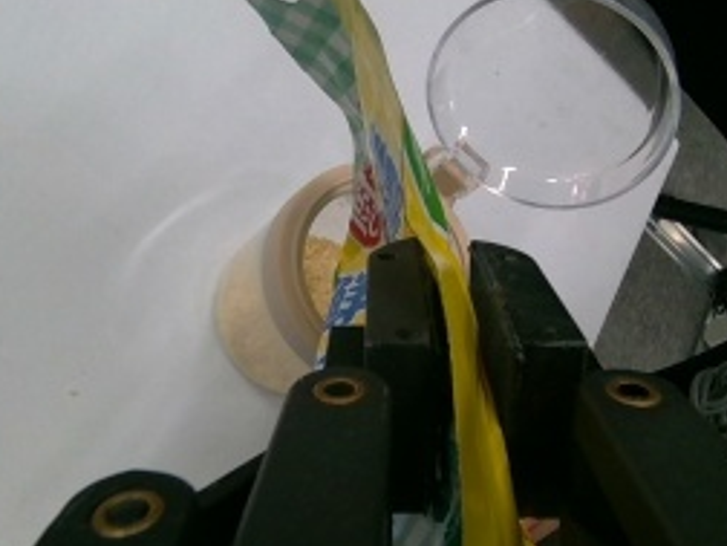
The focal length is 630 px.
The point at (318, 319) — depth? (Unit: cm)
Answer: 21.0
